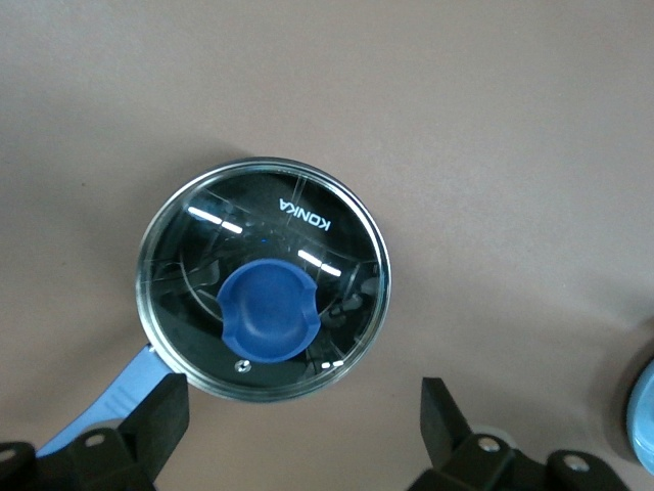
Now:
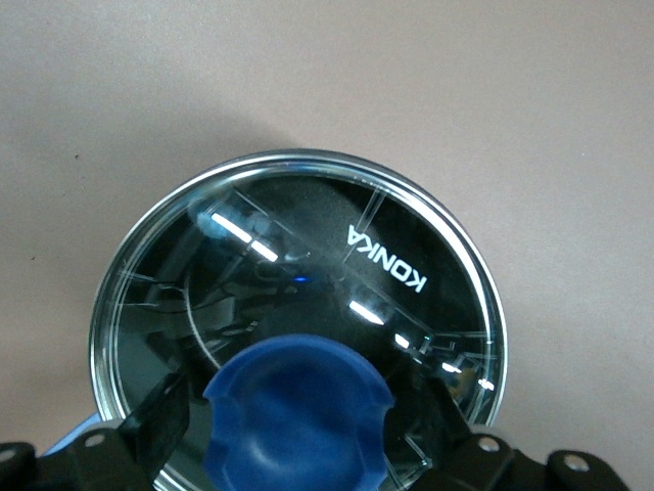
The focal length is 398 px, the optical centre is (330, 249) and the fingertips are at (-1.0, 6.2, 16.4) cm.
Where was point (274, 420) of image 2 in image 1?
[256, 313]
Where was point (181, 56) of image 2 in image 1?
[146, 101]
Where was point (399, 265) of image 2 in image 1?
[312, 216]
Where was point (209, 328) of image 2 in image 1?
[206, 284]
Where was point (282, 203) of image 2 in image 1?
[238, 192]
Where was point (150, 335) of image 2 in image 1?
[162, 297]
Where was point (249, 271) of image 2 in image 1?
[226, 241]
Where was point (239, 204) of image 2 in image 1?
[211, 198]
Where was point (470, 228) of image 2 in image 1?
[371, 188]
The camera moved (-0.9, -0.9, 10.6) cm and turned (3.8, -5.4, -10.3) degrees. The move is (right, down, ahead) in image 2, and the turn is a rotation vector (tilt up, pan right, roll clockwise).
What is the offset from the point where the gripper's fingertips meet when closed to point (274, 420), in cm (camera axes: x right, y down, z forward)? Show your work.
In image 1: (256, 313)
Lens distortion: small
With the camera's turn undone = (256, 313) rotated by (-3.8, 5.4, 10.3) degrees = (281, 328)
Disparity in y = 328 - 420 = -92 px
Pixels from centre = 328 - 249 = 79 px
Depth = (focal length * move down - pixels from centre * move ahead) / disparity = (398 * (-0.9) - 79 * 10.6) / (-92) = (-358.2 - 837.4) / (-92) = -1195.6 / (-92) = 13.0 cm
Right of the camera = (x - centre x) * depth / focal length = (274 - 330) * 13.0 / 398 = -1.8 cm
Down from the camera = (y - centre y) * depth / focal length = (420 - 249) * 13.0 / 398 = 5.6 cm
Offset = (right, down, depth) - fingertips = (-1.8, 5.6, 13.0) - (-1.0, 6.2, 16.4) = (-0.8, -0.6, -3.4) cm
Between the fingers? maybe
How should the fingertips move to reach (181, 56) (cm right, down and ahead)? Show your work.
In image 1: (146, 101)
Lens distortion: small
With the camera's turn undone = (146, 101) rotated by (-3.8, 5.4, 10.3) degrees = (218, 109)
Disparity in y = 109 - 56 = 53 px
Pixels from centre = 109 - 249 = -140 px
Depth = (focal length * move down - pixels from centre * move ahead) / disparity = (398 * (-0.9) - (-140) * 10.6) / 53 = (-358.2 - (-1484)) / 53 = 1125.8 / 53 = 21.2 cm
Right of the camera: about -8.0 cm
Down from the camera: about -10.4 cm
Offset = (right, down, depth) - fingertips = (-8.0, -10.4, 21.2) - (-1.0, 6.2, 16.4) = (-7.0, -16.6, 4.8) cm
Between the fingers? no
